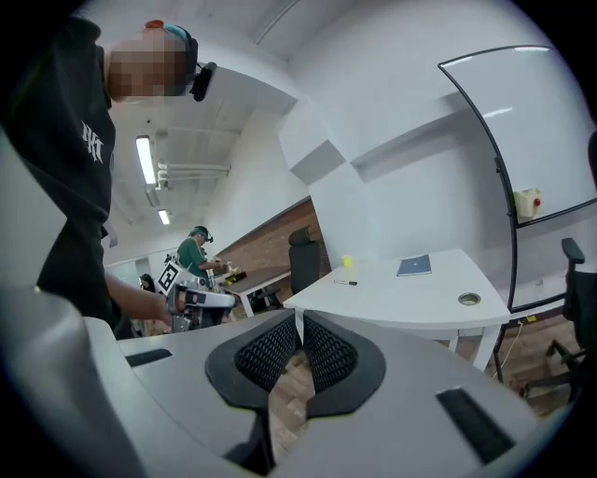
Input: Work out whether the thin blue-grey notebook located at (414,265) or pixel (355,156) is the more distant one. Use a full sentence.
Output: Comparing the thin blue-grey notebook located at (414,265) with pixel (355,156), the object at greater depth is pixel (355,156).
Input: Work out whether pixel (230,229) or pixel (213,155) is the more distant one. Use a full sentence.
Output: Comparing pixel (230,229) with pixel (213,155), the object at greater depth is pixel (230,229).
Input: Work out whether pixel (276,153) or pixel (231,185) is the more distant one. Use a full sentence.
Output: Comparing pixel (276,153) with pixel (231,185), the object at greater depth is pixel (231,185).
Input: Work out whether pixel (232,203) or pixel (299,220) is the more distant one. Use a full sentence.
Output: Comparing pixel (232,203) with pixel (299,220), the object at greater depth is pixel (232,203).
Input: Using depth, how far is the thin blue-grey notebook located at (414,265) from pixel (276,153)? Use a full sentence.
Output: From the thin blue-grey notebook located at (414,265) to pixel (276,153) it is 161 cm.
